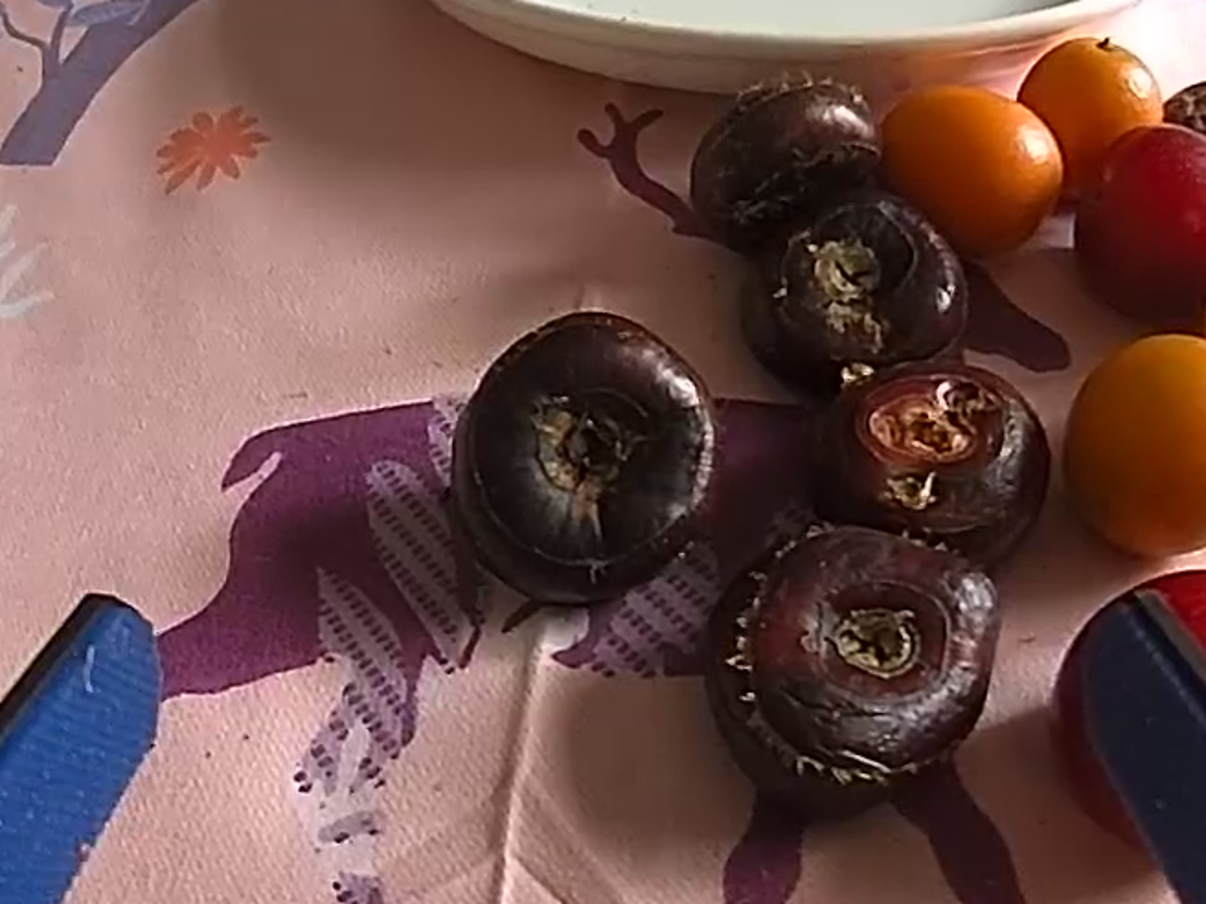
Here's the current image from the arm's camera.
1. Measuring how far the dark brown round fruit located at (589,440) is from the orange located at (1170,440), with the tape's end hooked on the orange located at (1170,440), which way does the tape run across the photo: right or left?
left
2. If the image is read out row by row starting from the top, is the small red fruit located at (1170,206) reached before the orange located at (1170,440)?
yes
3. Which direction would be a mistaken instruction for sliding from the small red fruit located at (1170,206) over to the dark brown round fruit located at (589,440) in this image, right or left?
right
